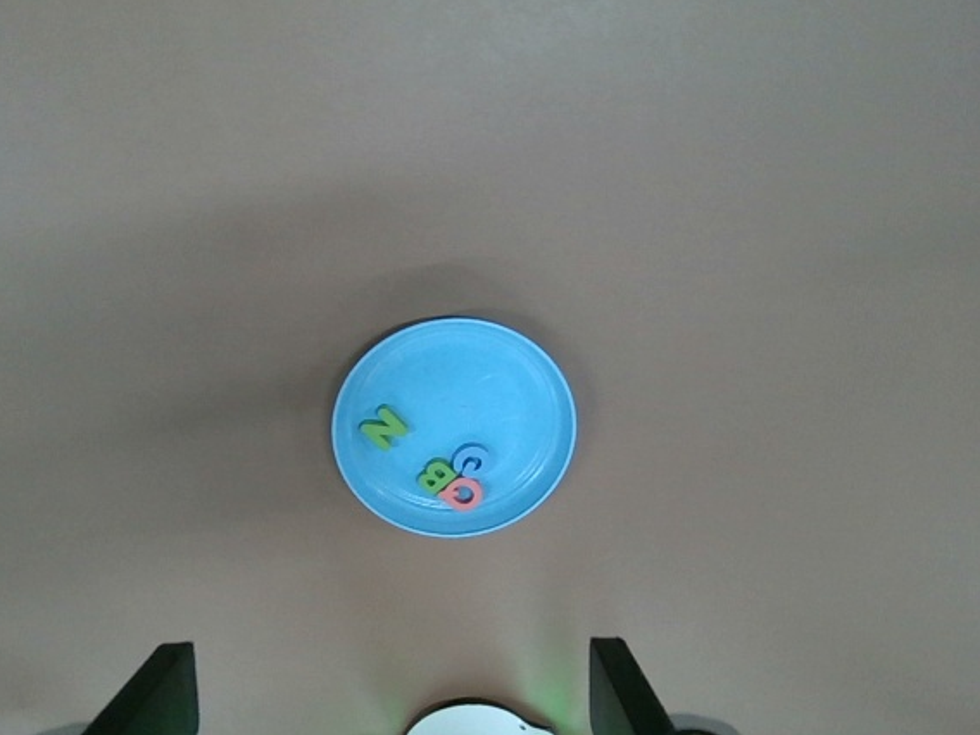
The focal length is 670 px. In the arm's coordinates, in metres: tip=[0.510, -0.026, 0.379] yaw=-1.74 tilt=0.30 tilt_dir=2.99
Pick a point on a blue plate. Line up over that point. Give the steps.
Blue plate: at (454, 414)
Where the gripper would land: (415, 284)
Offset right in the picture ≈ 0.031 m
Offset up in the picture ≈ -0.110 m
Picture right, in the arm's axes = (cos(yaw), sin(yaw)) = (cos(-1.74), sin(-1.74)) = (-0.168, -0.986)
Picture up, in the arm's axes = (-sin(yaw), cos(yaw)) = (0.986, -0.168)
Move = offset right × picture right + offset up × picture up = 0.031 × (-0.168, -0.986) + (-0.110) × (0.986, -0.168) = (-0.114, -0.012) m
Goal = tip + move = (0.510, -0.026) + (-0.114, -0.012) = (0.396, -0.038) m
Length of the move = √((-0.114)² + (-0.012)²) = 0.115 m
Lined up already (within 0.02 m)? 0.115 ≥ 0.02, so no
